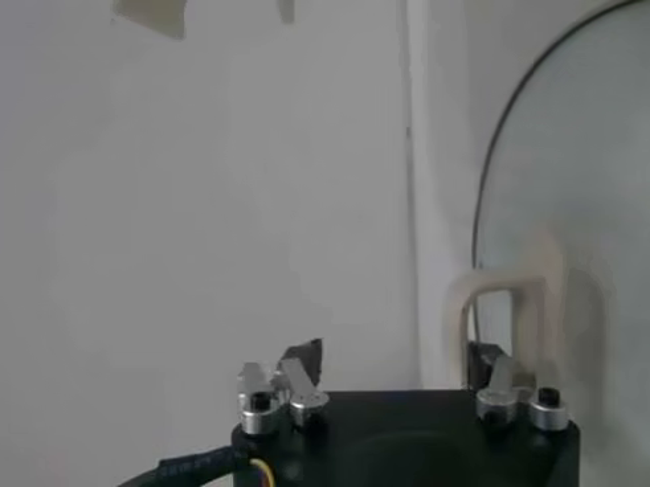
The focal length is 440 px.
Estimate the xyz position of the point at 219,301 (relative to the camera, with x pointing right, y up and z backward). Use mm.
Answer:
(-131, -72, -560)

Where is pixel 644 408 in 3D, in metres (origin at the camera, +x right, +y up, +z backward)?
(0.126, -0.065, -0.159)

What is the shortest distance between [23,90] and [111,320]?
0.27 metres

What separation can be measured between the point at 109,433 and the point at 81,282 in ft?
0.69

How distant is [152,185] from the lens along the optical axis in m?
0.52

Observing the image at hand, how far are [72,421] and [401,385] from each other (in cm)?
43.6

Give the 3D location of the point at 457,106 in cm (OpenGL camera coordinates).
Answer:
(10.8, 11.2, -34.9)

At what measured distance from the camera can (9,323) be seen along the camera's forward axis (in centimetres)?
55.5

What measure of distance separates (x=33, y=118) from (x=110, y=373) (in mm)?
313

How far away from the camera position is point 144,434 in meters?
0.60

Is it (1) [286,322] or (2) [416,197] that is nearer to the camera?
(2) [416,197]

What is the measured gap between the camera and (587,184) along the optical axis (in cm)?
18.2

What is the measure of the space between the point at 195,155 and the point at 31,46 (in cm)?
19.2

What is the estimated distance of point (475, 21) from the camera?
297 millimetres

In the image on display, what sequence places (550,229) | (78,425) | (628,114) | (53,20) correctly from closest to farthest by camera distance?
(628,114) < (550,229) < (53,20) < (78,425)

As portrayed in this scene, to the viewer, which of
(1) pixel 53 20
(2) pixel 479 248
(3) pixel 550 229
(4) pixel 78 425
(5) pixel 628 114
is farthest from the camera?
(4) pixel 78 425

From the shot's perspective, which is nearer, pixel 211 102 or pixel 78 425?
pixel 211 102

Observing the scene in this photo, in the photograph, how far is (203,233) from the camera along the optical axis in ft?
1.77

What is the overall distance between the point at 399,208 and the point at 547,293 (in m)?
0.31

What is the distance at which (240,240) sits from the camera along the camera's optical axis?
0.54 meters

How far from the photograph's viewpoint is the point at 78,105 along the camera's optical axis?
500 millimetres

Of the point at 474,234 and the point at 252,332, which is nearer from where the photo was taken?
the point at 474,234

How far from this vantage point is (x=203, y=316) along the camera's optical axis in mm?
564
